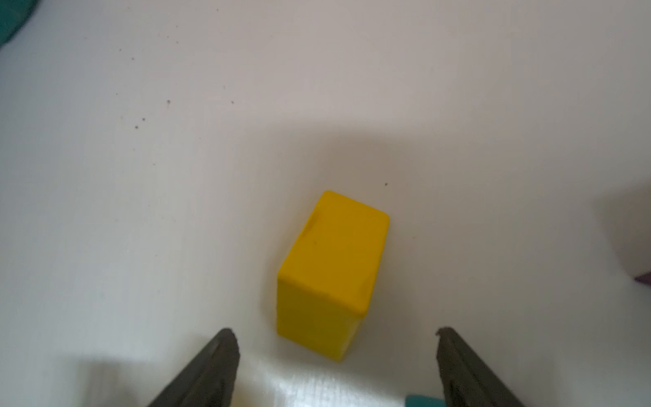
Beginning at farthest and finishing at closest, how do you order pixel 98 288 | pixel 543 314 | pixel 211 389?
pixel 98 288
pixel 543 314
pixel 211 389

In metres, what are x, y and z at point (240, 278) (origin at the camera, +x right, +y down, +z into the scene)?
(-0.036, 0.029, 0.121)

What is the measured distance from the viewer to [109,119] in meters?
0.134

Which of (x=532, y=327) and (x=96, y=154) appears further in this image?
(x=96, y=154)

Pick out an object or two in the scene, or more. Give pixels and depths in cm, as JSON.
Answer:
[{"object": "yellow block", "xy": [332, 271], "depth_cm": 8.8}]

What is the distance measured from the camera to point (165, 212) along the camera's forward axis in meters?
0.127

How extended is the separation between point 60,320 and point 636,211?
9.51 inches

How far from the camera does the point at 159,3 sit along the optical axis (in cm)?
13.7

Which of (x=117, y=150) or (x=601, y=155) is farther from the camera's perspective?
(x=117, y=150)

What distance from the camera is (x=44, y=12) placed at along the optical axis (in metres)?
0.145

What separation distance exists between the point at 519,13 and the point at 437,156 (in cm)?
7.0

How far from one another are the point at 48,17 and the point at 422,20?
19.1 centimetres

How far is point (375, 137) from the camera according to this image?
0.118m

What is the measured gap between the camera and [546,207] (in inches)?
4.23

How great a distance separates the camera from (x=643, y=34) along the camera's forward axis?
108 millimetres

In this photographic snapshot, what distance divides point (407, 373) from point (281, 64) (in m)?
0.134

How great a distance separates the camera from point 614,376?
101 millimetres

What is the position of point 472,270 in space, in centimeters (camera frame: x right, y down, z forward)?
(5.8, 2.4, 10.9)
